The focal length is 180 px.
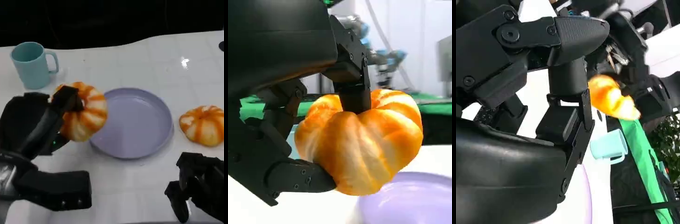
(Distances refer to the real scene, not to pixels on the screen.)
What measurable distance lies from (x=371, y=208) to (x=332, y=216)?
0.056 meters

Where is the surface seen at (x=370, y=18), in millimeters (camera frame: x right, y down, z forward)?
(276, -847, 1657)

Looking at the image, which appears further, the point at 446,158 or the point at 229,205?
the point at 446,158

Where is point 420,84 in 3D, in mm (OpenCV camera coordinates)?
(764, -265, 1740)

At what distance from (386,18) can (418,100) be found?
3.336ft

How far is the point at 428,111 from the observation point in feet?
2.816

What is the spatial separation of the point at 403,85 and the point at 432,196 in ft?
5.156

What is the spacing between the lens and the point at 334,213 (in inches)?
10.47

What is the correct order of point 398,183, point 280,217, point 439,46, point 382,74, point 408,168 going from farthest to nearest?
point 439,46 → point 382,74 → point 408,168 → point 398,183 → point 280,217

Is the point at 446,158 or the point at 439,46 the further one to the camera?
the point at 439,46

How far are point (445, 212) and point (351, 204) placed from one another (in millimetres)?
137

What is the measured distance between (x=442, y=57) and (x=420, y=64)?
0.210 meters

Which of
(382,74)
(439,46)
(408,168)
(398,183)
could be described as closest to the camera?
(398,183)

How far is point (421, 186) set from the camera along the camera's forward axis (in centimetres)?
31.2

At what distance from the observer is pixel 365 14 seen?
5.430 feet

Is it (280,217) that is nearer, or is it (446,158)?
(280,217)

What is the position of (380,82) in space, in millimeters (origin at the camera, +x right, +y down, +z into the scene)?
(289, -213, 1320)

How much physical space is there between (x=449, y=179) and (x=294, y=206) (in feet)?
0.849

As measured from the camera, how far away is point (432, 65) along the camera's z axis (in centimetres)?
170.0

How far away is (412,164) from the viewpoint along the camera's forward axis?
1.422 feet

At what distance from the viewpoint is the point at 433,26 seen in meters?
1.638

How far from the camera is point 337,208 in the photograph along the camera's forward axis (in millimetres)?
278

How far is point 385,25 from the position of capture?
1.663 metres
